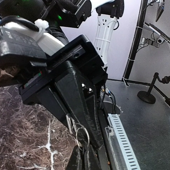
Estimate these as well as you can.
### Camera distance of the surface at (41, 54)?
About 0.078 meters.

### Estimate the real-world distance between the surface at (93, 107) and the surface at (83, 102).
About 0.032 meters.

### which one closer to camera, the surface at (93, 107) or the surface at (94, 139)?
The surface at (94, 139).

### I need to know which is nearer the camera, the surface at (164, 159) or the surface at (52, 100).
The surface at (52, 100).

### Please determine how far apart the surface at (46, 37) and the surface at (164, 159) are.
About 0.425 meters.

